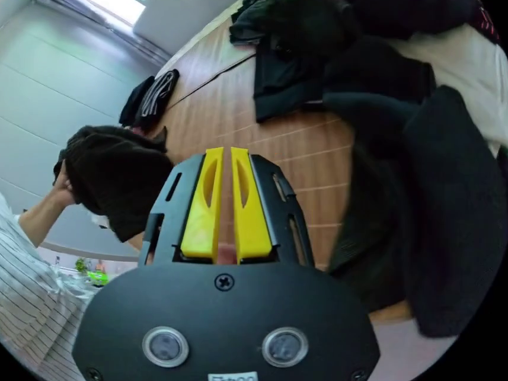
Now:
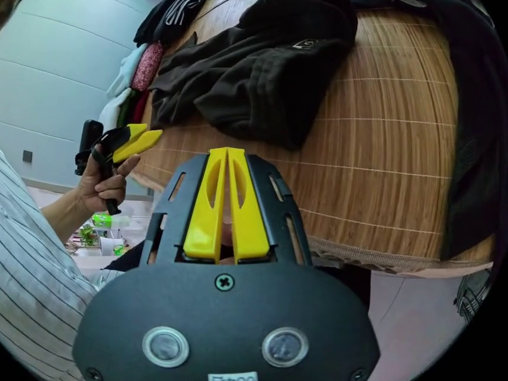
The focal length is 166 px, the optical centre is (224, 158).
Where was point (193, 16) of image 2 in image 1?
[165, 105]
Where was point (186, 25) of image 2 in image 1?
[159, 115]
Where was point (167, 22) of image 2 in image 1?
[143, 114]
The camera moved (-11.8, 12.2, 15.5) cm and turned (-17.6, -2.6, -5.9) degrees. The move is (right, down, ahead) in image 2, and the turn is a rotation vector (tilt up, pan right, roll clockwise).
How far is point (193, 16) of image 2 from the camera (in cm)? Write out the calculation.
In image 1: (165, 105)
Lens distortion: too large to triangulate
Estimated depth ≈ 75.7 cm
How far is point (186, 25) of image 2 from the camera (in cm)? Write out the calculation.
In image 1: (159, 115)
Lens distortion: too large to triangulate
Estimated depth ≈ 76.8 cm
